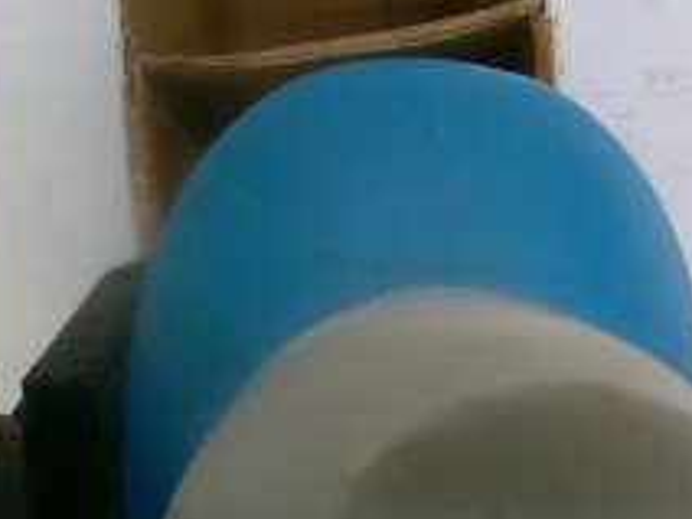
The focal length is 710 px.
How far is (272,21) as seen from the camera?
0.32m

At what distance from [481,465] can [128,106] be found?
135 millimetres

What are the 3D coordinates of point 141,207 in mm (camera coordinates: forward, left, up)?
(169, 50, 13)

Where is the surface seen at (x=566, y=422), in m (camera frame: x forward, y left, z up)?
(0.059, -0.018, -0.013)

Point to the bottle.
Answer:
[425, 272]

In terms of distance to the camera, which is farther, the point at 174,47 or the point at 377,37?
the point at 174,47

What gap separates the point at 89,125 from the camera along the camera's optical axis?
334 millimetres

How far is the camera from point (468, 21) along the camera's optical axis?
6.46 inches

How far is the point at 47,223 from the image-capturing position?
0.34 m

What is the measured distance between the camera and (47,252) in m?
0.34

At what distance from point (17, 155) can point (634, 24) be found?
0.29 meters

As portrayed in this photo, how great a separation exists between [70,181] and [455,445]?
0.32 m

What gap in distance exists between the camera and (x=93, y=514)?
0.08m

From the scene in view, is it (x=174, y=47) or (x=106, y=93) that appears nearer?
(x=174, y=47)

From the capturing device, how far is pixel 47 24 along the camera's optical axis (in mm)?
332

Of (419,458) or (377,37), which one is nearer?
(419,458)

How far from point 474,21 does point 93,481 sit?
12.9 cm

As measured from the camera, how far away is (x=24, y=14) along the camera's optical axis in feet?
1.09
